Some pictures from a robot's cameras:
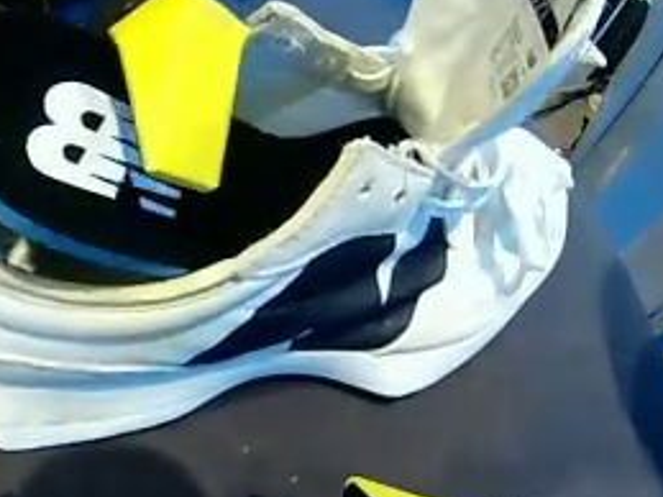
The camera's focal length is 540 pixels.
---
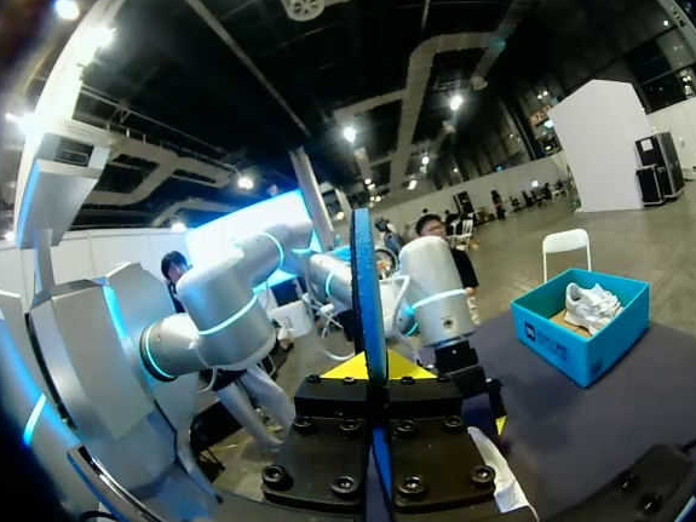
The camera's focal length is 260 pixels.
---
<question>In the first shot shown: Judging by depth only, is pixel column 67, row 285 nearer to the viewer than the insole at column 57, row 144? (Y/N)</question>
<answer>N.</answer>
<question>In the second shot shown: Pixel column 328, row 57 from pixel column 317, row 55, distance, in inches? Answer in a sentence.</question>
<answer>Pixel column 317, row 55 lies at a distance from pixel column 328, row 57 of about 9.7 in.</answer>
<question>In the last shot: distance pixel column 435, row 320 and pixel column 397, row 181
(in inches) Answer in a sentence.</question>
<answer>The Euclidean distance from pixel column 435, row 320 to pixel column 397, row 181 measures 281.8 in.</answer>
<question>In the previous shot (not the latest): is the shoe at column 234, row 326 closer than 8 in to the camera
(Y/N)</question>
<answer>Y.</answer>
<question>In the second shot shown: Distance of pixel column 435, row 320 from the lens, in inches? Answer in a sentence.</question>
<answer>Pixel column 435, row 320 sits 14.9 in from the camera.</answer>
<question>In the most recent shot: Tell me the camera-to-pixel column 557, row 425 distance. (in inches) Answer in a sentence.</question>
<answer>The camera sees pixel column 557, row 425 at a depth of 12.0 in.</answer>
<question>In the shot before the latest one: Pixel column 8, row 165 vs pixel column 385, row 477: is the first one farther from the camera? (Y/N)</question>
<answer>N.</answer>
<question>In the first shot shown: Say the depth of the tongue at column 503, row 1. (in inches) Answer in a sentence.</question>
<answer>The range from the camera to the tongue at column 503, row 1 is 5.5 in.</answer>
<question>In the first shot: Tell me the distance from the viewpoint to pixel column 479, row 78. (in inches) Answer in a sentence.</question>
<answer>The camera is separated from pixel column 479, row 78 by 5.9 in.</answer>
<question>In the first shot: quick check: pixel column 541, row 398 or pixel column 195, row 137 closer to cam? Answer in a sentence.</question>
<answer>From the camera's viewpoint, the closer of pixel column 541, row 398 and pixel column 195, row 137 is pixel column 195, row 137.</answer>
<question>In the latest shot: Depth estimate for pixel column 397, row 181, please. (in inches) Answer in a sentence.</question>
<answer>Measured from the camera, pixel column 397, row 181 is 275.6 in away.</answer>
